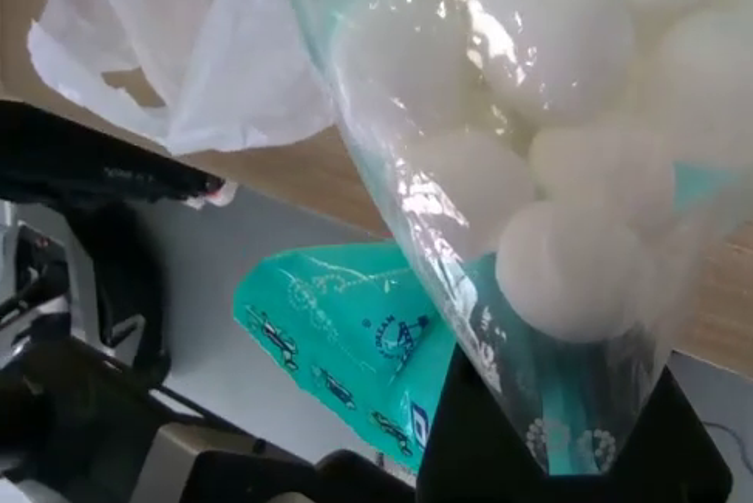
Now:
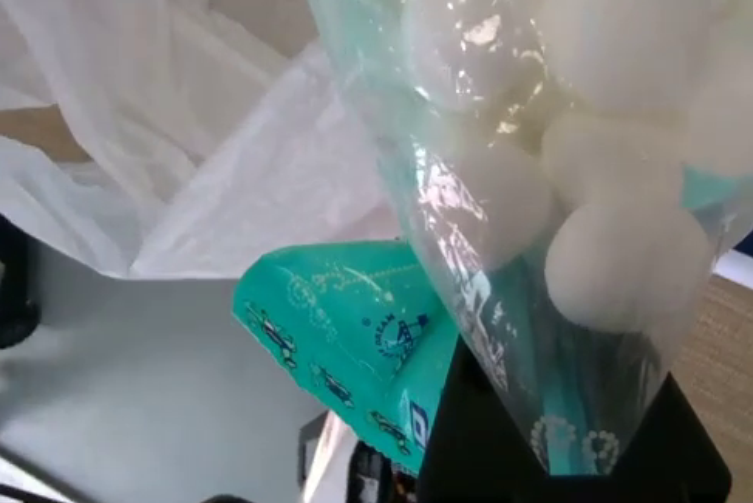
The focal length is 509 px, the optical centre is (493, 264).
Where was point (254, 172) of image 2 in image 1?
[238, 32]
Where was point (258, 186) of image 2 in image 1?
[242, 43]
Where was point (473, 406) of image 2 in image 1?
on the gripper
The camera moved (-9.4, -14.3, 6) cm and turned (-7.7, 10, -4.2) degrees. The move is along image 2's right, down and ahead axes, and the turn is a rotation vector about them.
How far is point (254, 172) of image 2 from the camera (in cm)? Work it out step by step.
In image 1: (238, 32)
Lens distortion: small
Corrected for the turn = (238, 32) rotated by (7.7, -10, 4.2) degrees = (111, -117)
Shift in y = -117 − 172 = -289 px
Pixels from centre = -117 − 264 = -381 px
Depth = (focal length × move down − pixels from centre × move ahead) ÷ shift = (509 × (-14.3) − (-381) × 6) ÷ (-289) = (-7278.7 − (-2286)) ÷ (-289) = -4992.7 ÷ (-289) = 17.3 cm
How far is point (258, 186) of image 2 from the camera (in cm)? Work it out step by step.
In image 1: (242, 43)
Lens distortion: small
Corrected for the turn = (242, 43) rotated by (7.7, -10, 4.2) degrees = (117, -102)
Shift in y = -102 − 186 = -288 px
Pixels from centre = -102 − 264 = -366 px
Depth = (focal length × move down − pixels from centre × move ahead) ÷ shift = (509 × (-14.3) − (-366) × 6) ÷ (-288) = (-7278.7 − (-2196)) ÷ (-288) = -5082.7 ÷ (-288) = 17.6 cm
